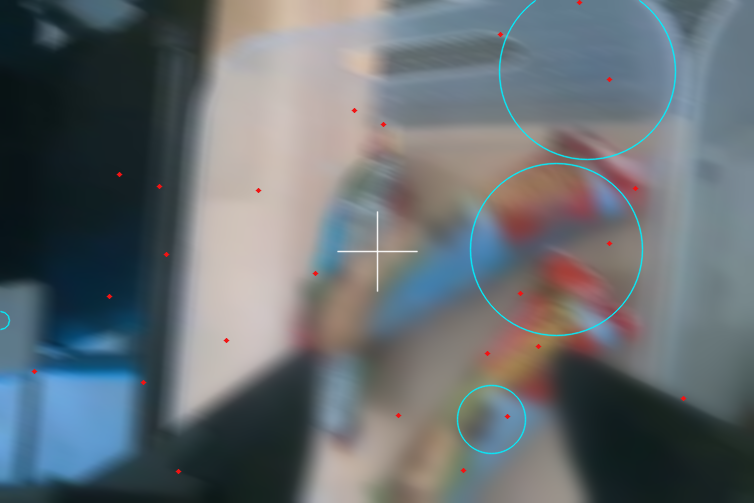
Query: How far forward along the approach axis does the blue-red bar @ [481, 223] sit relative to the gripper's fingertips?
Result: around 68mm
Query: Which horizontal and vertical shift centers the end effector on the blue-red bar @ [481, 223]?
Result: right by 16mm and up by 16mm
